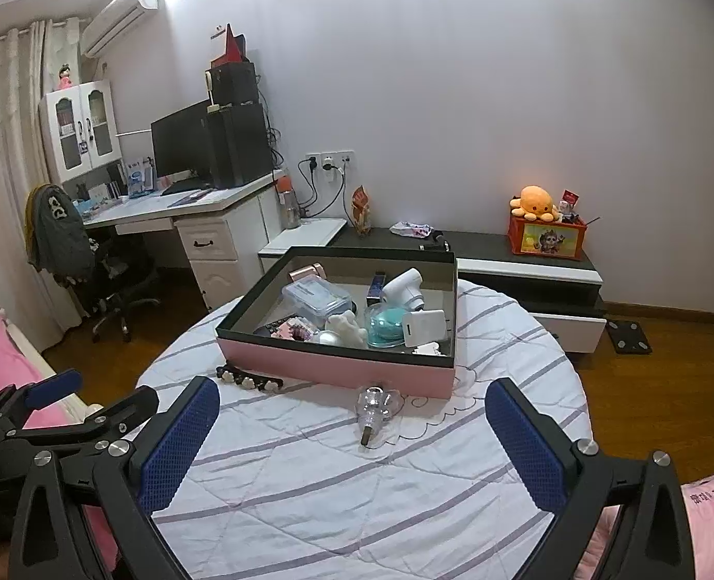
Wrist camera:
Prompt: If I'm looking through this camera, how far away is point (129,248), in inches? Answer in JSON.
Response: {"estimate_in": 63.9}

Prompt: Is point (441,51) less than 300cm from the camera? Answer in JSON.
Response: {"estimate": true}

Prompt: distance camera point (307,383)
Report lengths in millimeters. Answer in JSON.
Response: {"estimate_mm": 355}

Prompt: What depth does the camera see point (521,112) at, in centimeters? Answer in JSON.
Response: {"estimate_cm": 108.9}

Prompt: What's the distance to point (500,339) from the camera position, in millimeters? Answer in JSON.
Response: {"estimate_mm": 378}

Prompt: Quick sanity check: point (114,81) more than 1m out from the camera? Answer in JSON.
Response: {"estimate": true}

